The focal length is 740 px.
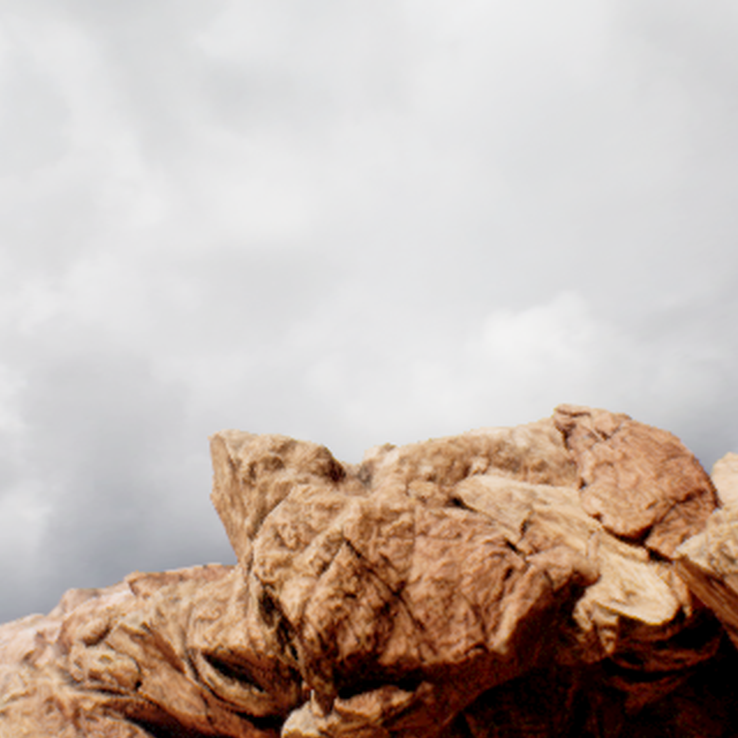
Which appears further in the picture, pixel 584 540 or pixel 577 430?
pixel 577 430

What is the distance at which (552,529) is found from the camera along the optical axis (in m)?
65.8

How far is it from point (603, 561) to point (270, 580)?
27.0 meters

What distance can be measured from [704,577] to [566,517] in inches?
442

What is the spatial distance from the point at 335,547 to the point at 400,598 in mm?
6231

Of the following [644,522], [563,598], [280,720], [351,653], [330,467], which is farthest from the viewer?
[280,720]

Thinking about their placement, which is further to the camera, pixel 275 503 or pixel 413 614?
pixel 275 503

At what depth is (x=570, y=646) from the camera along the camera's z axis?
61800mm

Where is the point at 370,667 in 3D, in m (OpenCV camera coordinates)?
(-0.39, 21.59, 57.03)

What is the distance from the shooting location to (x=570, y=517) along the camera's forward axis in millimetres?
66664

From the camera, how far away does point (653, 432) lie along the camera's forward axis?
72.7 meters

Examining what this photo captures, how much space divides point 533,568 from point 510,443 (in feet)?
63.7

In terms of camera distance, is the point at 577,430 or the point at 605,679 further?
the point at 577,430

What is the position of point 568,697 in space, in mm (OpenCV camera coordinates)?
(15089, 25581, 63643)

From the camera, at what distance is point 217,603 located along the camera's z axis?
261 ft

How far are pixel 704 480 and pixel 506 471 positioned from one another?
55.0 feet

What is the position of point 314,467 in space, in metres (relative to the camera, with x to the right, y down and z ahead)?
(-5.48, 9.04, 69.87)

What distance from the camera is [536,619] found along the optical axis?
58628 millimetres

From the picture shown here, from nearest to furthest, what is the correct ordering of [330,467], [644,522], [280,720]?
1. [644,522]
2. [330,467]
3. [280,720]

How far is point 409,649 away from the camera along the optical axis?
56255 millimetres

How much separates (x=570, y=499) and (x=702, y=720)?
2123cm

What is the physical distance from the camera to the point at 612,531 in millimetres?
65277

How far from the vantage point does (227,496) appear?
75496 mm
